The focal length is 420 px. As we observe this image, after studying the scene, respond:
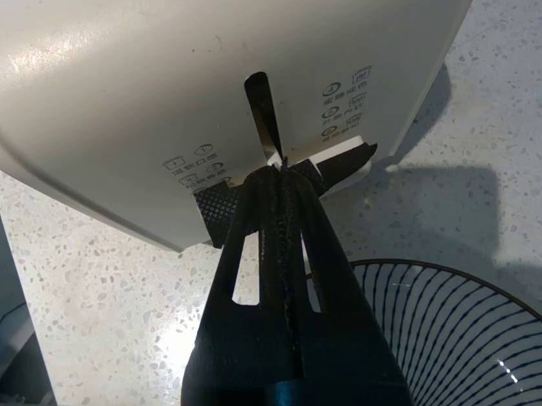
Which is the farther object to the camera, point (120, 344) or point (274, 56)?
point (120, 344)

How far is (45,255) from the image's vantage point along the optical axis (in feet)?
0.767

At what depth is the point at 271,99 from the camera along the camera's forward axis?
92 millimetres

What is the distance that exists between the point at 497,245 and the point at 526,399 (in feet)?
0.236

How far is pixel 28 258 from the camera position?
0.768ft

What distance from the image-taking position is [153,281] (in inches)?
8.98

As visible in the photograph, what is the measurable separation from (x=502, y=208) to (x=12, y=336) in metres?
1.037

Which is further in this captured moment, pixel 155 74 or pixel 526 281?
pixel 526 281

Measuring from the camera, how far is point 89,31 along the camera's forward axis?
0.071m

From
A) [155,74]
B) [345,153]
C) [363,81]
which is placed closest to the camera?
[155,74]

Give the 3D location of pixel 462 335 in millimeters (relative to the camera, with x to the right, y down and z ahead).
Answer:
(92, 64, 210)

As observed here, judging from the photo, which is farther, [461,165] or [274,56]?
[461,165]

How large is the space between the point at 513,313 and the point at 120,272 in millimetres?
199

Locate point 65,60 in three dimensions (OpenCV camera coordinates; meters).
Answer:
(-0.037, -0.026, 0.073)

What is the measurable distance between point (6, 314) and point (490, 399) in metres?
1.122

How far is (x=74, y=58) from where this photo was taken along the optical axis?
0.072 meters

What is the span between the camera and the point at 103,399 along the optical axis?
0.711 feet

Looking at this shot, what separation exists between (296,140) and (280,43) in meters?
0.040

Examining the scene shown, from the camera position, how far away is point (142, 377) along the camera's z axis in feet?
0.716

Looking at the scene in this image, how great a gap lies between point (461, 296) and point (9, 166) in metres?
0.200

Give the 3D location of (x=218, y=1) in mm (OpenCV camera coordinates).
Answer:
(-9, -35, 72)

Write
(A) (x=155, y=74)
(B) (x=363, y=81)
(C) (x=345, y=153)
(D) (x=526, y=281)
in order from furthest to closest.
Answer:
1. (D) (x=526, y=281)
2. (C) (x=345, y=153)
3. (B) (x=363, y=81)
4. (A) (x=155, y=74)

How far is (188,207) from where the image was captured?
0.439 feet
